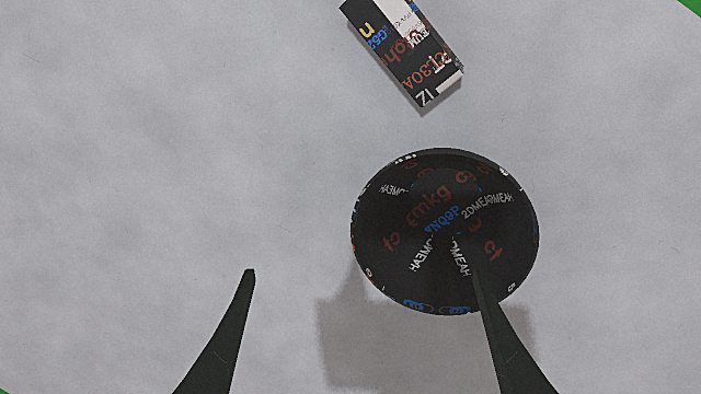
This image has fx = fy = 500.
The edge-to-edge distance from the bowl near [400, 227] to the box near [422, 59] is 0.9 inches.
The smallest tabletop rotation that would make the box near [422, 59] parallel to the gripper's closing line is 49°.
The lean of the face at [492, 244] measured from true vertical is 35°.
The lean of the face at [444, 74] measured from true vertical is 90°.
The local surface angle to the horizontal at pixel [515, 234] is 62°.
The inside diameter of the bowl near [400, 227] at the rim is 4.1 inches.
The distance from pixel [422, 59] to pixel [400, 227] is 4.6 inches.
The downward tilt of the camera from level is 63°.
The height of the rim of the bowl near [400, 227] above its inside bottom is 2.1 inches.
